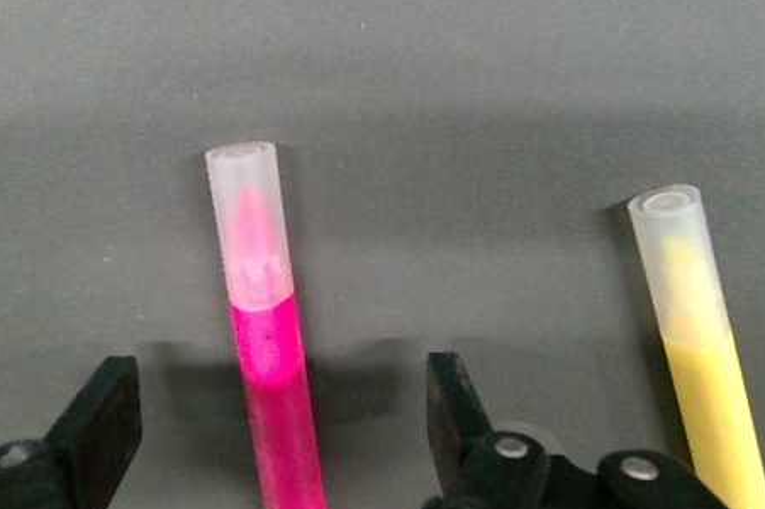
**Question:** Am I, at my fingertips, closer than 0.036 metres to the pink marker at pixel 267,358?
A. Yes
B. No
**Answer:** A. Yes

